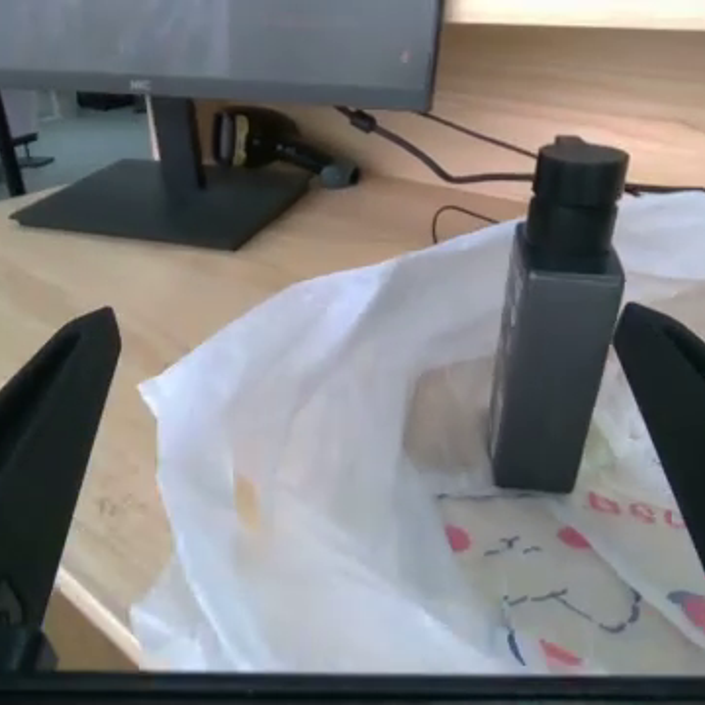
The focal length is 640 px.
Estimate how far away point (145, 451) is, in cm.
29.9
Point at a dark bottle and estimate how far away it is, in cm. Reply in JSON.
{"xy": [564, 284], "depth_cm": 22.5}
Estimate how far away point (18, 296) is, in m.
0.444
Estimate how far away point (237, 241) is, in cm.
51.5
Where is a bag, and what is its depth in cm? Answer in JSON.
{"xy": [363, 564], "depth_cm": 18.1}
